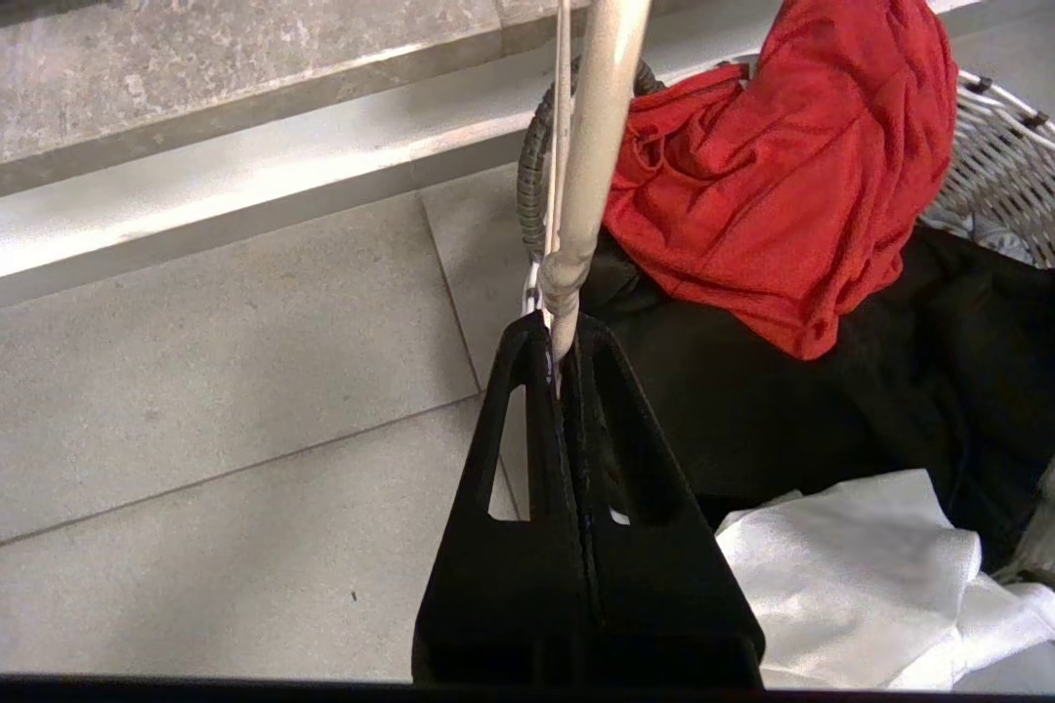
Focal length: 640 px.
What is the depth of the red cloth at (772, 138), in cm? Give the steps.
Actual size: about 15.5 cm
Endpoints: (669, 90), (923, 208)
Apparent size = sqrt((923 - 669)^2 + (208 - 90)^2) = 280 px
Distance = focal length * actual size / apparent size = 640 * 15.5 / 280 = 35.4 cm
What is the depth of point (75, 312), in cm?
68.6
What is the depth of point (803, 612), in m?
0.305
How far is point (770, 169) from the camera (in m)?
0.337
